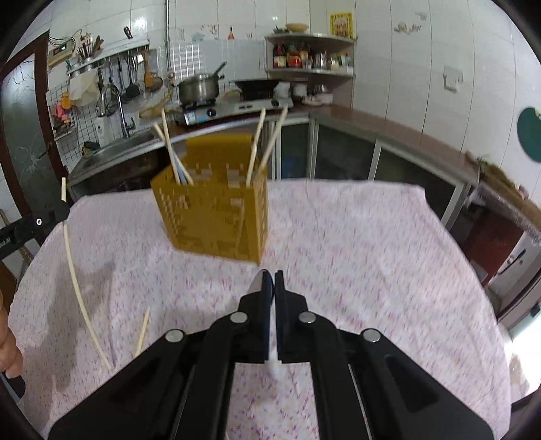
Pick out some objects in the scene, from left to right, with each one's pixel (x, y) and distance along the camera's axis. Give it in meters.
1. metal sink: [106, 154], 0.837 m
2. black ladle: [132, 91], 0.868 m
3. gas stove: [191, 115], 0.906 m
4. silver cooking pot: [198, 88], 0.931 m
5. yellow woven basket: [217, 215], 0.263 m
6. black frying pan: [255, 89], 1.149 m
7. sauce bottle: [279, 58], 1.329 m

